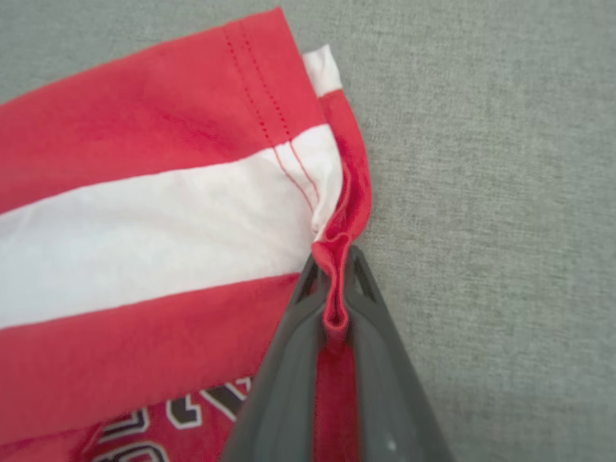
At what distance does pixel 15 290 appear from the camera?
0.337 ft

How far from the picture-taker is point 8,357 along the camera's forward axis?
0.097 metres

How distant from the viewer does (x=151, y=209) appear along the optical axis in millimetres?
104

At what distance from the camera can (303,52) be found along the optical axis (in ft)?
0.388

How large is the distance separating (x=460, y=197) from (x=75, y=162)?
130mm

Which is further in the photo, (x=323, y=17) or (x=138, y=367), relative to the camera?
(x=323, y=17)

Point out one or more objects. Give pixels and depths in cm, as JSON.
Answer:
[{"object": "garment", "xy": [106, 225], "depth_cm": 10.4}]

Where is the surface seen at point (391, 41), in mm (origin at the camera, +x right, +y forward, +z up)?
(31, 117, 72)

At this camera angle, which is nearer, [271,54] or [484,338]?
[484,338]

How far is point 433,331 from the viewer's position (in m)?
0.091

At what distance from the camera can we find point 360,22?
0.395 feet

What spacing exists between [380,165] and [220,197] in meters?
0.053

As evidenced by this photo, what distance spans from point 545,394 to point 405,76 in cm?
11.1

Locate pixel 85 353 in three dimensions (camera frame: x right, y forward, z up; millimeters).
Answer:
(-66, 96, -37)

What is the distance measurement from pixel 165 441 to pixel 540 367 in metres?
0.110

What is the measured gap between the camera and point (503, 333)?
9.0 cm

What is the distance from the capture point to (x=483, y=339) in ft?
0.295
